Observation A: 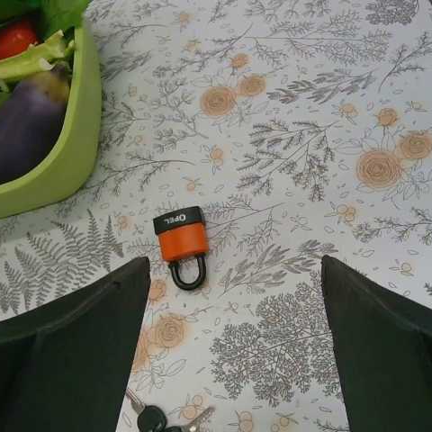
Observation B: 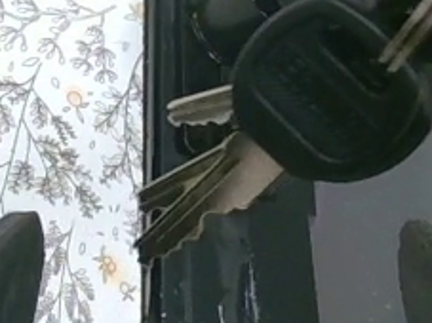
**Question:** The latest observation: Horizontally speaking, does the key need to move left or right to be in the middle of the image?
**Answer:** left

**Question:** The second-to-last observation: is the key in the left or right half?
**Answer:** left

